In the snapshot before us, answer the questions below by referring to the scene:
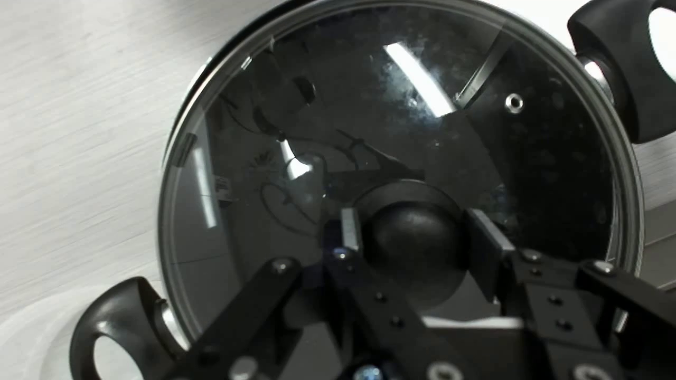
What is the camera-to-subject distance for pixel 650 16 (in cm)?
20.7

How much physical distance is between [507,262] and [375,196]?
0.199 ft

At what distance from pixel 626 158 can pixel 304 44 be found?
0.171 meters

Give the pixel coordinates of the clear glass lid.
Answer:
[369, 132]

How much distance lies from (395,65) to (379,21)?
2.3 centimetres

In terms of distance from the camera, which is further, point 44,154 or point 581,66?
point 44,154

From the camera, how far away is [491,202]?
19.8 cm

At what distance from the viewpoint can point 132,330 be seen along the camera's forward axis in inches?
8.53

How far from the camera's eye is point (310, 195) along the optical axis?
199mm

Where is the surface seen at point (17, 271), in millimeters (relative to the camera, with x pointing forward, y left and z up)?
(318, 264, -66)

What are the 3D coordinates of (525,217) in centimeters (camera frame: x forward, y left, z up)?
(19.9, -9.6, -1.3)

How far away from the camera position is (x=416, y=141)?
0.641ft

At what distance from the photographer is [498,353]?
8.9 cm

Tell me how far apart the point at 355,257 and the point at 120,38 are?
0.279m

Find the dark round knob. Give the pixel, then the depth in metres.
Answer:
(415,237), 0.154 metres

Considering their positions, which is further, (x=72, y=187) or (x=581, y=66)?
(x=72, y=187)

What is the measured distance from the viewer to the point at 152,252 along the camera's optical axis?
0.316 metres

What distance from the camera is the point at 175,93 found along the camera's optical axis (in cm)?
30.1

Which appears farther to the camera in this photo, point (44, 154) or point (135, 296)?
point (44, 154)
